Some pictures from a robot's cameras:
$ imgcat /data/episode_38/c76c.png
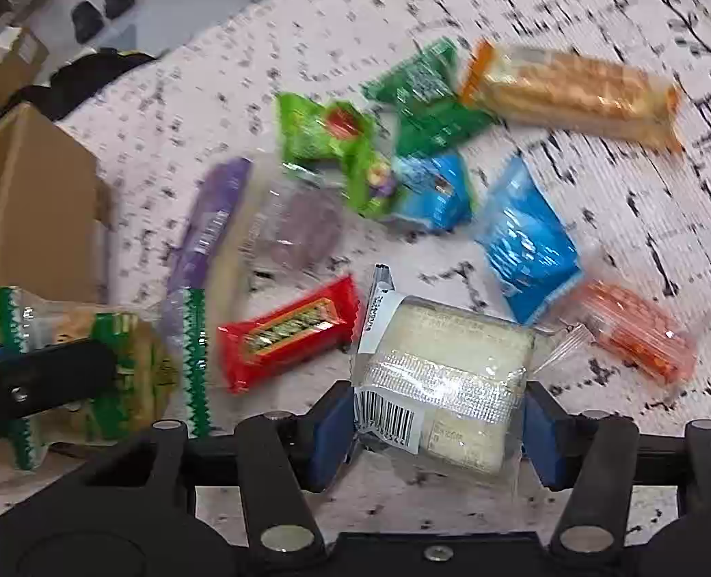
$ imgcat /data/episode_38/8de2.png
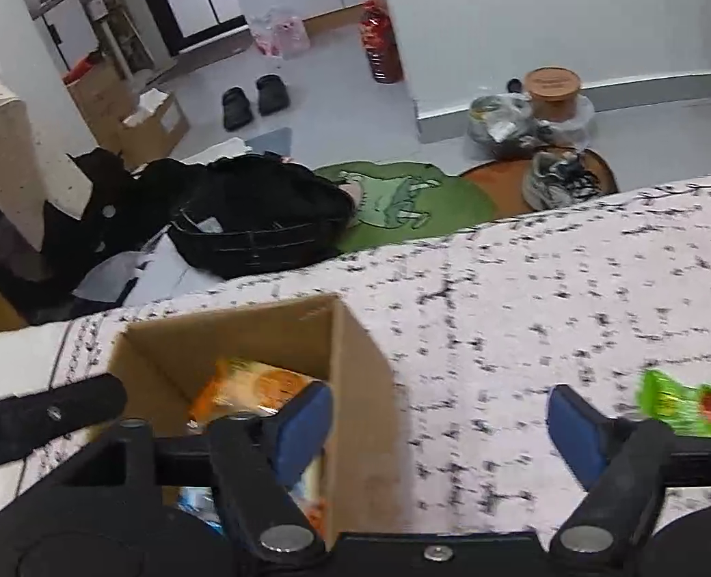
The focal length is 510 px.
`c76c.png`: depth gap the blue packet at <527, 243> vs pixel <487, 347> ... 4.9 cm.
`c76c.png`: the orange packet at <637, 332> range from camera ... 16.4 cm.
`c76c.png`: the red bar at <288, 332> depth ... 22.0 cm.
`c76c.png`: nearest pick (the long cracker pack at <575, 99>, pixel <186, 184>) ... The long cracker pack at <575, 99>.
